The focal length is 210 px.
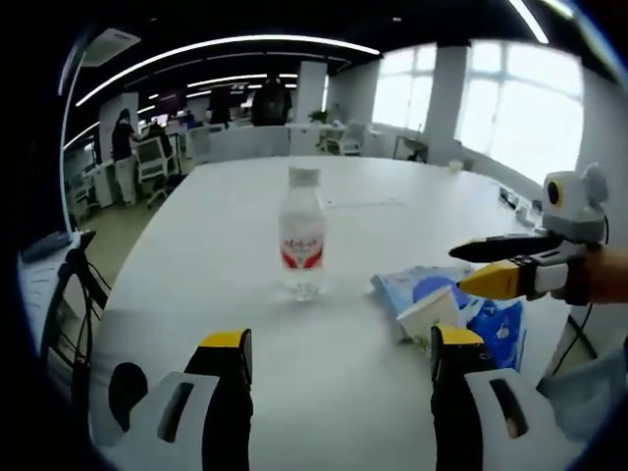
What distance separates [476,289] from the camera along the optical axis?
12.7 centimetres

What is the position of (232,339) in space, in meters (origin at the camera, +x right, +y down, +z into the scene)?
(-0.052, 0.050, 0.089)

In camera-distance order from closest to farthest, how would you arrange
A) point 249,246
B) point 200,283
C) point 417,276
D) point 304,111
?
point 200,283
point 417,276
point 249,246
point 304,111

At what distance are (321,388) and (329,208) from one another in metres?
0.413

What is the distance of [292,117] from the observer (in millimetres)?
4634

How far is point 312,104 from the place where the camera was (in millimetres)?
4515

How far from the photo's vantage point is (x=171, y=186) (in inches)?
86.22

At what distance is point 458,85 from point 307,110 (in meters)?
3.787

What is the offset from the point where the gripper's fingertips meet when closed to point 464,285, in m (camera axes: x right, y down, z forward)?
(0.100, -0.018, 0.008)

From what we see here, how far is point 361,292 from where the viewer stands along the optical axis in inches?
11.79

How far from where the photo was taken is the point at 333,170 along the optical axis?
0.816m

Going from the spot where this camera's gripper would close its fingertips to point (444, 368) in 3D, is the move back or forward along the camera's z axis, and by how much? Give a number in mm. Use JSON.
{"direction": "back", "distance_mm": 56}

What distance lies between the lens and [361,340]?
0.764 ft

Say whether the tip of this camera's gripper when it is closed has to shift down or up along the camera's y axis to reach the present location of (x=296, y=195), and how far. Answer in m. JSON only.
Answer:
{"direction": "up", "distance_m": 0.096}

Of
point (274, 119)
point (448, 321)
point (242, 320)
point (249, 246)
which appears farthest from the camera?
point (274, 119)

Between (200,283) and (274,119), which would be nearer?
(200,283)

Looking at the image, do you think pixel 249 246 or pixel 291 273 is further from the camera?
pixel 249 246

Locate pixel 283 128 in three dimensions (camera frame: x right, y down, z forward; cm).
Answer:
(-28.9, -63.3, 101.6)

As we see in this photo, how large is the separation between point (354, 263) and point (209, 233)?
12.05 inches

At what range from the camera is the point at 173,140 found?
88.08 inches

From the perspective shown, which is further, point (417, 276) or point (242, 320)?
point (417, 276)

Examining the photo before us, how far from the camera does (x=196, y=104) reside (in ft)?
10.997

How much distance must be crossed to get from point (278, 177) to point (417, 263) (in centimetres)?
55.6

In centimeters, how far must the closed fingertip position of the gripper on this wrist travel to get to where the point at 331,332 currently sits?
13.2

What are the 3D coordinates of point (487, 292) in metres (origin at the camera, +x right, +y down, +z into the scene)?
(0.114, 0.038, 0.123)

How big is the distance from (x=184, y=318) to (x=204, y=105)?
5503 mm

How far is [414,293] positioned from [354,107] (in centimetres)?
534.9
